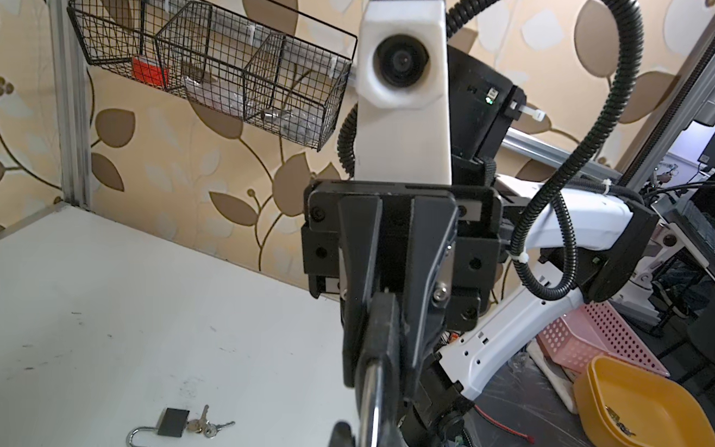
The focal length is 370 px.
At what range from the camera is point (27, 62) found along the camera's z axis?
63.6cm

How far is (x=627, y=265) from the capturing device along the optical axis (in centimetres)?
41.1

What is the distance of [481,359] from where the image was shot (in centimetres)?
46.1

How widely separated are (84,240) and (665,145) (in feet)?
3.41

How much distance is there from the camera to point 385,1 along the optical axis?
142mm

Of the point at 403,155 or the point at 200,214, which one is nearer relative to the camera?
the point at 403,155

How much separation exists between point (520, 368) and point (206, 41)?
85.3cm

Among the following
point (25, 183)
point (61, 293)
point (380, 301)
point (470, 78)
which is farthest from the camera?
point (25, 183)

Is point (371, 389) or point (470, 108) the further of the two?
point (470, 108)

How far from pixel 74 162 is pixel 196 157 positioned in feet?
0.81

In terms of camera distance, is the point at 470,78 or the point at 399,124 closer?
the point at 399,124

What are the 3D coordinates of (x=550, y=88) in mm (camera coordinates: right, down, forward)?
(331, -214, 620)

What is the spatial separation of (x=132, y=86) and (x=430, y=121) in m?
0.75

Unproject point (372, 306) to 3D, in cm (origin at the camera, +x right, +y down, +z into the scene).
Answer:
(0.6, 2.7, 12.4)

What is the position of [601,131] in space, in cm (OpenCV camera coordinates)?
(11.7, -4.1, 17.1)

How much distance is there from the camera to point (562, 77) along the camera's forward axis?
0.61 meters

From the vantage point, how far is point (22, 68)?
0.63m

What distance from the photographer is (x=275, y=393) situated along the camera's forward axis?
549 mm

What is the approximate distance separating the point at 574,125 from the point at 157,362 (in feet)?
2.53

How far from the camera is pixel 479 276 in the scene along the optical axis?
0.18 m

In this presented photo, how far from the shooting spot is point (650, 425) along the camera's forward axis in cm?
69.8

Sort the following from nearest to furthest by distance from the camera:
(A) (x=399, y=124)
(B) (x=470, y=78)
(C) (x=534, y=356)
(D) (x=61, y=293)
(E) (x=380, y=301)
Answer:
1. (E) (x=380, y=301)
2. (A) (x=399, y=124)
3. (B) (x=470, y=78)
4. (D) (x=61, y=293)
5. (C) (x=534, y=356)

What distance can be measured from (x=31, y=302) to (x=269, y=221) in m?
0.40
